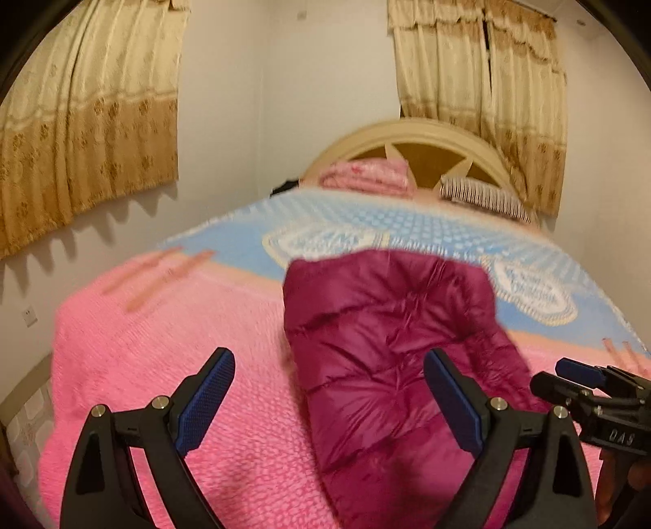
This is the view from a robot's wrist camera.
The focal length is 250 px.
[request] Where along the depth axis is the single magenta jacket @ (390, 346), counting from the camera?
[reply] 197 millimeters
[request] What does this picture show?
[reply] It shows a bedroom seen from a gripper's camera, with a shiny quilted magenta item lying on a bed and black gripper jaws in the foreground.
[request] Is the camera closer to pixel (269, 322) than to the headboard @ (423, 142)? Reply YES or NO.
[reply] YES
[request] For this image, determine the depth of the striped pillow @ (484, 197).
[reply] 1251 millimeters
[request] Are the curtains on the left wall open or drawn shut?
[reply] Drawn shut
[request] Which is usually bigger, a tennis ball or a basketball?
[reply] A basketball is usually much bigger than a tennis ball.
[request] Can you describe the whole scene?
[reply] A bed with a pink, blue and peach cover stands in a white-walled room, with a curved headboard and pillows at the far end. A puffy magenta item lies on the bed, and cream and gold curtains hang on two walls. Black gripper jaws with dark blue ribbed pads reach in from the bottom, and another black device with part of a hand is at the right.
